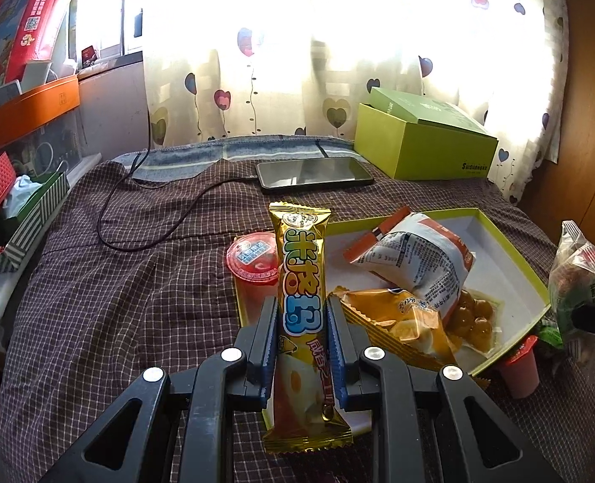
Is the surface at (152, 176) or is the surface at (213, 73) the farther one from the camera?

surface at (213, 73)

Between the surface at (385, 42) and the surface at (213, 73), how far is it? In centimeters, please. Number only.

40.7

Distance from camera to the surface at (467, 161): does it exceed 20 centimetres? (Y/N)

Y

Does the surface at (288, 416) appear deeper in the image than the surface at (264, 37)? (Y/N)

N

